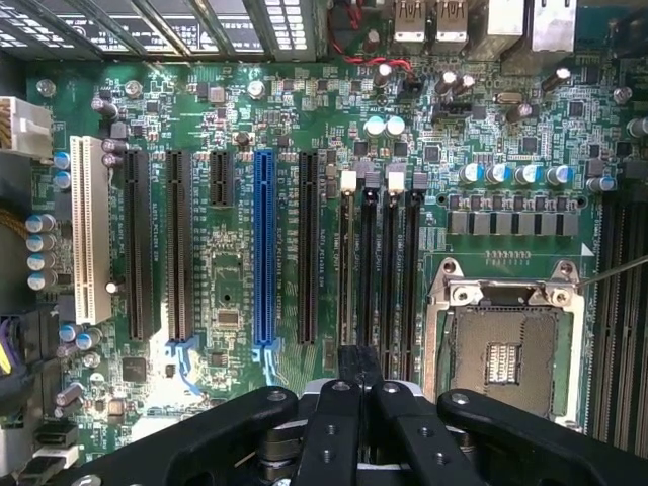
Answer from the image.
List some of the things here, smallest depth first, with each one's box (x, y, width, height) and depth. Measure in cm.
- white expansion slot: [70, 136, 42, 189], 17.5 cm
- black memory slot: [401, 191, 23, 190], 17.6 cm
- silver capacitor: [485, 163, 23, 21], 17.8 cm
- silver capacitor: [546, 165, 24, 21], 17.8 cm
- silver capacitor: [459, 163, 24, 21], 17.9 cm
- black expansion slot: [166, 150, 27, 192], 18.0 cm
- black expansion slot: [123, 150, 32, 191], 18.1 cm
- black expansion slot: [210, 151, 25, 56], 18.2 cm
- silver capacitor: [25, 214, 31, 20], 18.2 cm
- silver capacitor: [27, 252, 29, 19], 18.4 cm
- black memory slot: [357, 189, 21, 157], 18.4 cm
- black expansion slot: [338, 193, 17, 152], 18.4 cm
- silver capacitor: [25, 233, 31, 19], 18.4 cm
- blue expansion slot: [253, 150, 23, 196], 18.5 cm
- black expansion slot: [298, 151, 21, 193], 18.7 cm
- silver capacitor: [59, 322, 24, 21], 18.7 cm
- silver capacitor: [54, 398, 29, 21], 18.8 cm
- silver capacitor: [76, 327, 26, 24], 18.8 cm
- black expansion slot: [380, 191, 19, 188], 18.9 cm
- silver capacitor: [55, 382, 29, 25], 19.4 cm

